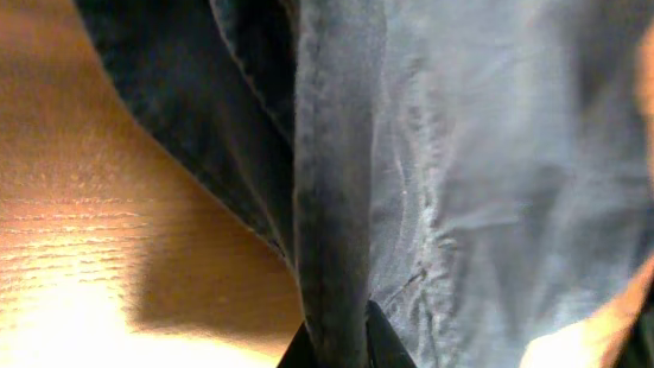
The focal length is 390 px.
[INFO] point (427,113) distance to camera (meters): 0.213
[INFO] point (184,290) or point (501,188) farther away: point (501,188)
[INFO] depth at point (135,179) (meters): 0.139
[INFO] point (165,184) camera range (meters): 0.144
